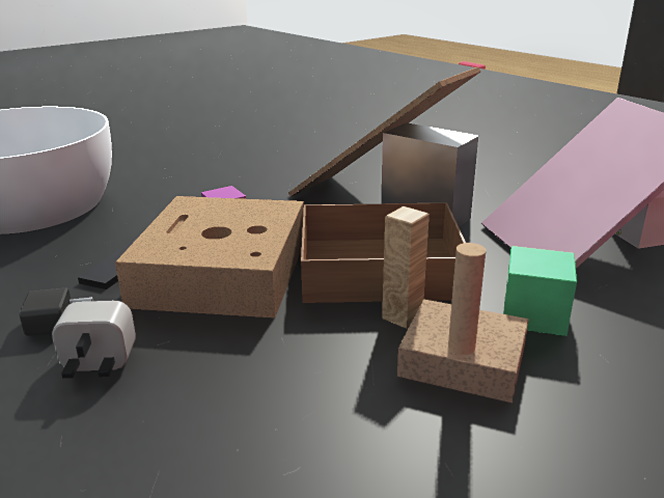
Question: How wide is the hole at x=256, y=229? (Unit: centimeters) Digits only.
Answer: 1.6

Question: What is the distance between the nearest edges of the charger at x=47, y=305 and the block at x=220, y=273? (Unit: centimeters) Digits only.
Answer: 2.0

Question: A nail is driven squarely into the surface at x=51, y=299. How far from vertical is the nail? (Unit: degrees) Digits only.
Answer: 0

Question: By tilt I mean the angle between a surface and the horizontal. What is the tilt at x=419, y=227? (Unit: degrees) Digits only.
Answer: 90

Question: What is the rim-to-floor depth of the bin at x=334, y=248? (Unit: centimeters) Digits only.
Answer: 3.4

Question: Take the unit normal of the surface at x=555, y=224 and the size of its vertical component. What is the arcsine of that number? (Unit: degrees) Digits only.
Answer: 49

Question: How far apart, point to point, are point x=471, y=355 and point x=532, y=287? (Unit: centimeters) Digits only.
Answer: 7.9

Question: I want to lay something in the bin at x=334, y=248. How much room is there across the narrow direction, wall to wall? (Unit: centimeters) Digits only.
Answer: 10.2

